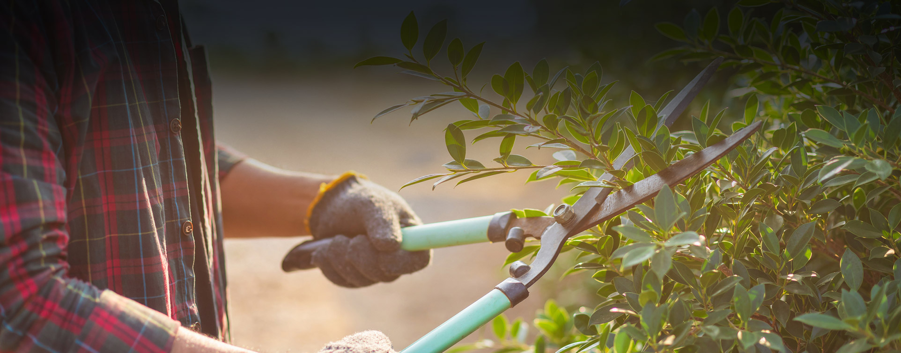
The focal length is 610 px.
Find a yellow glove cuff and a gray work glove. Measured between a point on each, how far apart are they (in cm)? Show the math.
Yellow glove cuff: pixel (324, 190), depth ≈ 75.4 cm
Gray work glove: pixel (362, 233), depth ≈ 72.5 cm
Offset in the image plane ≈ 7.1 cm
Depth offset = 75.4 − 72.5 = 2.9 cm
Distance = √(offset in the image plane² + depth offset²) = √(7.1² + 2.9²) = 7.7 cm
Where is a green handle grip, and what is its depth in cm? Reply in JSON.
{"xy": [408, 240], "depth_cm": 65.0}
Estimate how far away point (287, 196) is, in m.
0.804
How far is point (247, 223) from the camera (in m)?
0.842
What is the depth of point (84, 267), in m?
0.470
